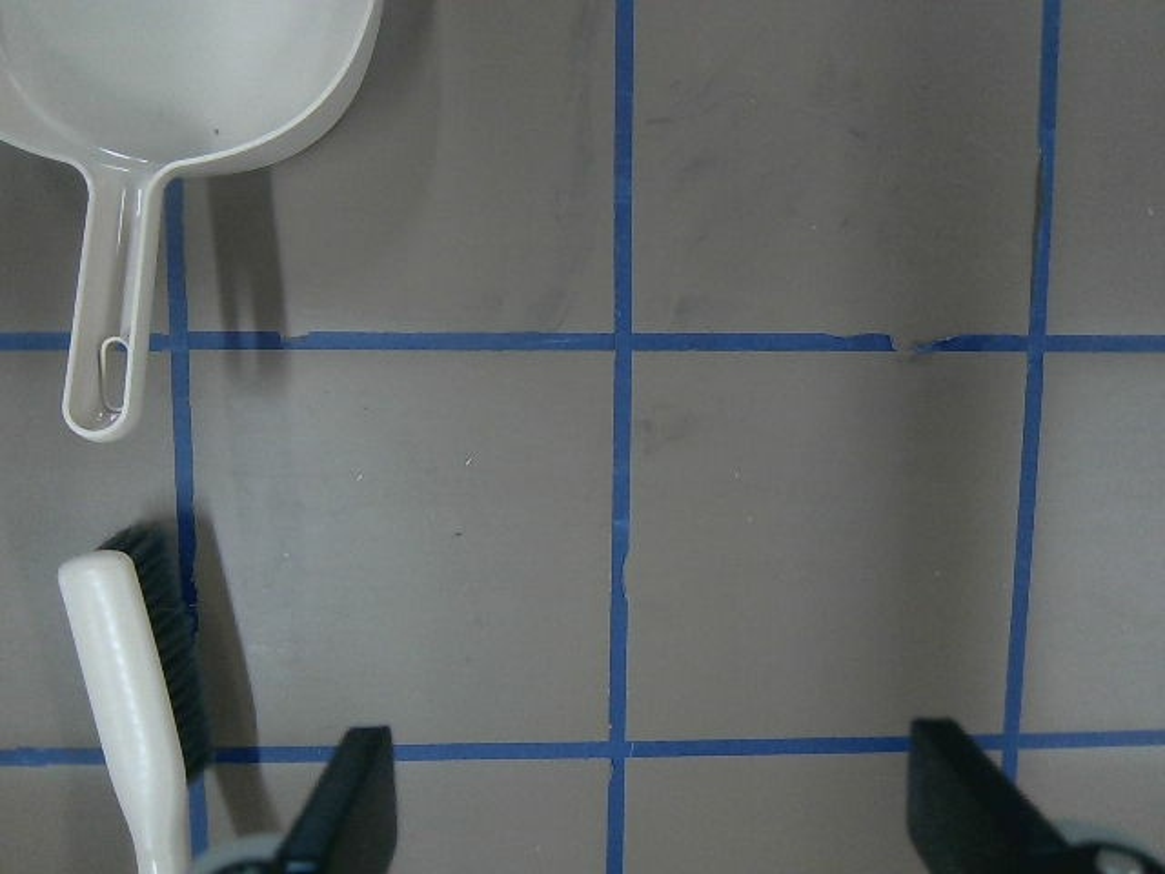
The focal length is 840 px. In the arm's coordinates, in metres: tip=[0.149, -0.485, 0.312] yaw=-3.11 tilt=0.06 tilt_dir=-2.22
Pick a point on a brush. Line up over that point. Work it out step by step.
Brush: pixel (131, 623)
Where the gripper would land: (589, 513)
Error right in the picture ≈ -0.230 m
Error up in the picture ≈ -0.044 m
Picture right, in the arm's axes = (cos(yaw), sin(yaw)) = (cos(-3.11), sin(-3.11)) = (-1.000, -0.032)
Picture up, in the arm's axes = (-sin(yaw), cos(yaw)) = (0.032, -1.000)
Move = error right · picture right + error up · picture up = -0.230 · (-1.000, -0.032) + (-0.044) · (0.032, -1.000) = (0.229, 0.051) m
Goal = tip + move = (0.149, -0.485) + (0.229, 0.051) = (0.378, -0.434) m
Distance to move = √(0.229² + 0.051²) = 0.235 m
Lined up already (within 0.02 m)? 0.235 ≥ 0.02, so no
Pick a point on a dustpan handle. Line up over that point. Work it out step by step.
Dustpan handle: pixel (119, 250)
Where the gripper would land: (589, 513)
Error right in the picture ≈ -0.222 m
Error up in the picture ≈ 0.138 m
Picture right, in the arm's axes = (cos(yaw), sin(yaw)) = (cos(-3.11), sin(-3.11)) = (-1.000, -0.032)
Picture up, in the arm's axes = (-sin(yaw), cos(yaw)) = (0.032, -1.000)
Move = error right · picture right + error up · picture up = -0.222 · (-1.000, -0.032) + 0.138 · (0.032, -1.000) = (0.226, -0.131) m
Goal = tip + move = (0.149, -0.485) + (0.226, -0.131) = (0.375, -0.616) m
Distance to move = √(0.226² + (-0.131)²) = 0.261 m
Lined up already (within 0.02 m)? 0.261 ≥ 0.02, so no
